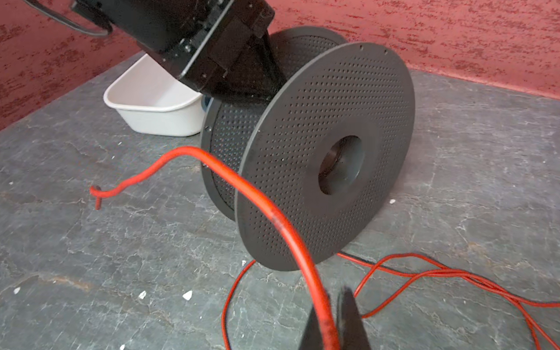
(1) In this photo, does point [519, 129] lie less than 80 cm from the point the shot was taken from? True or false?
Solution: true
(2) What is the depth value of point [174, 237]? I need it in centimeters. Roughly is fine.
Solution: about 38 cm
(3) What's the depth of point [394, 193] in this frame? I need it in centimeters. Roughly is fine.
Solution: about 35 cm
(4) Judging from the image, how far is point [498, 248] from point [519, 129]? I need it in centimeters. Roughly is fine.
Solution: about 19 cm
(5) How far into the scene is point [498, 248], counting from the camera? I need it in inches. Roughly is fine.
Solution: about 11 in
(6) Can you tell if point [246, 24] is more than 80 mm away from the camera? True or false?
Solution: true
